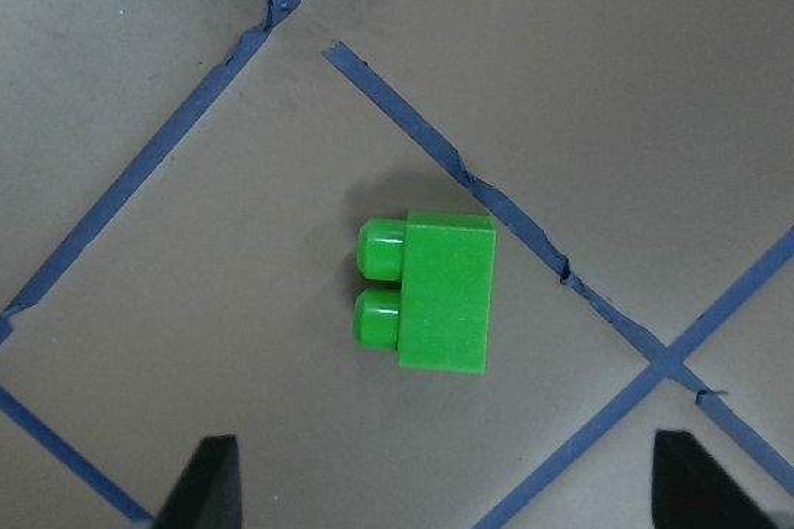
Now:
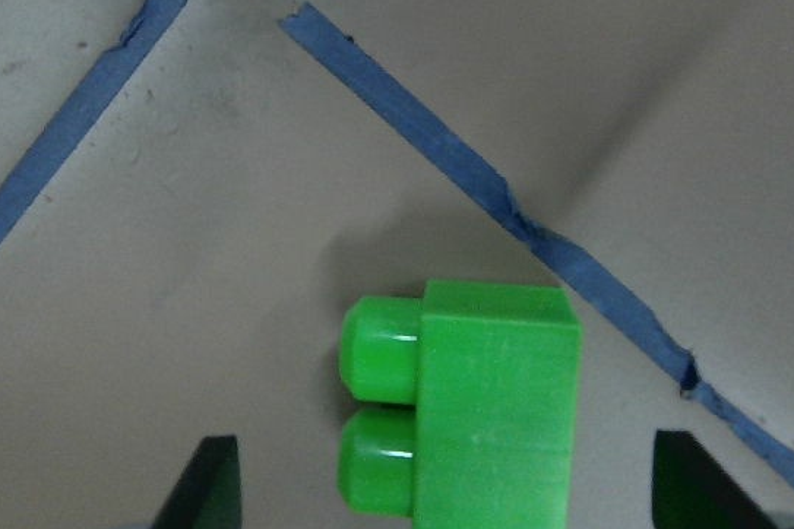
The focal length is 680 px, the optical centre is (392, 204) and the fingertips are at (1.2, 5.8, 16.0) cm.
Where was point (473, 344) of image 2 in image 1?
[435, 242]
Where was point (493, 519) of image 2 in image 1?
[444, 344]
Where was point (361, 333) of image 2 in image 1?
[370, 238]
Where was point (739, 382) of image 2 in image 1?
[595, 275]
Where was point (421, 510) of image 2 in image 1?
[402, 341]
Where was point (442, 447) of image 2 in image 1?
[415, 303]
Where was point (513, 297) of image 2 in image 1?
[460, 219]
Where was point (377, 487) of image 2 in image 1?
[377, 331]
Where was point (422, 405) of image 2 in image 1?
[404, 278]
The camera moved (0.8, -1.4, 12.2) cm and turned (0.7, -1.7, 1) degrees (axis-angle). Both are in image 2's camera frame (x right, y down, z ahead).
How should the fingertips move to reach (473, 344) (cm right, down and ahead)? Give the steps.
Same point in image 1: (435, 242)
Lens distortion: small
With the camera's turn undone = (435, 242) rotated by (-0.7, 1.7, -1) degrees = (456, 250)
Disparity in y = 250 − 344 = -94 px
Pixels from centre = 250 − 204 = 46 px
Depth = (focal length × move down − pixels from centre × move ahead) ÷ disparity = (680 × (-1.4) − 46 × 12.2) ÷ (-94) = (-952 − 561.2) ÷ (-94) = -1513.2 ÷ (-94) = 16.1 cm
Right of the camera = (x − centre x) × depth ÷ focal length = (473 − 392) × 16.1 ÷ 680 = 1.9 cm
Down from the camera = (y − centre y) × depth ÷ focal length = (344 − 204) × 16.1 ÷ 680 = 3.3 cm
From the fingertips = (right, down, depth) − fingertips = (1.9, 3.3, 16.1) − (1.2, 5.8, 16.0) = (0.7, -2.5, 0.1) cm
Would the fingertips close on that exact spot? no
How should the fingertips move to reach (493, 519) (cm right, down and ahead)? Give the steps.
Same point in image 1: (444, 344)
Lens distortion: small
With the camera's turn undone = (444, 344) rotated by (-0.7, 1.7, -1) degrees = (467, 352)
Disparity in y = 352 − 519 = -167 px
Pixels from centre = 352 − 204 = 148 px
Depth = (focal length × move down − pixels from centre × move ahead) ÷ disparity = (680 × (-1.4) − 148 × 12.2) ÷ (-167) = (-952 − 1805.6) ÷ (-167) = -2757.6 ÷ (-167) = 16.5 cm
Right of the camera = (x − centre x) × depth ÷ focal length = (493 − 392) × 16.5 ÷ 680 = 2.5 cm
Down from the camera = (y − centre y) × depth ÷ focal length = (519 − 204) × 16.5 ÷ 680 = 7.6 cm
From the fingertips = (right, down, depth) − fingertips = (2.5, 7.6, 16.5) − (1.2, 5.8, 16.0) = (1.3, 1.8, 0.5) cm
Would the fingertips close on that exact spot? no
